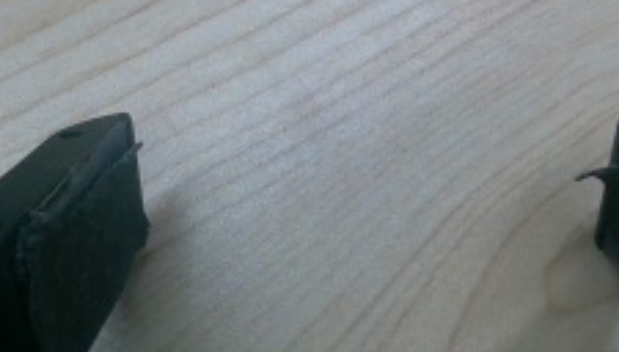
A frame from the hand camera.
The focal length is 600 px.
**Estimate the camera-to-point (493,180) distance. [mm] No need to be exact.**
~106 millimeters.

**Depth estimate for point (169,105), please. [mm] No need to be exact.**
~114 millimeters.

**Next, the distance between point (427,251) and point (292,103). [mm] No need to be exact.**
~37 millimeters.

